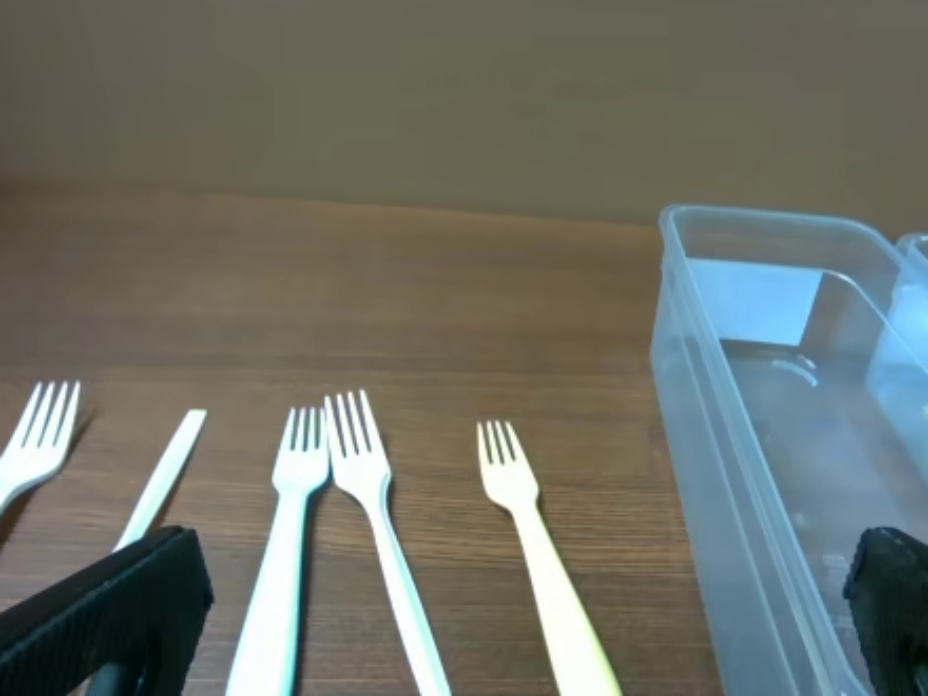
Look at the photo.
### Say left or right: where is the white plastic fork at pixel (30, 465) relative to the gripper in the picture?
Left.

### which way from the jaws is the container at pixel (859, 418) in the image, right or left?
Right.

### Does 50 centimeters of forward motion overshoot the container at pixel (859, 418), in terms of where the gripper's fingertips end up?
Yes.

